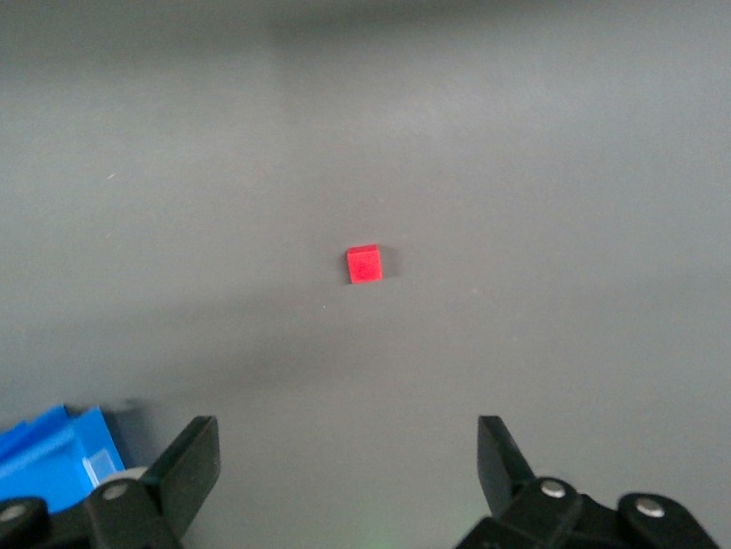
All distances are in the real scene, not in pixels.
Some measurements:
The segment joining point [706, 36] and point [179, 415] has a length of seven hundred eighty-five millimetres.
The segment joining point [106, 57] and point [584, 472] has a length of eight hundred nine millimetres.
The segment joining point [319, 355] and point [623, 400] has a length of four hundred twenty-two millimetres.
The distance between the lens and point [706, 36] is four hundred ninety-three millimetres.
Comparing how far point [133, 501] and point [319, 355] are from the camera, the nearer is point [133, 501].
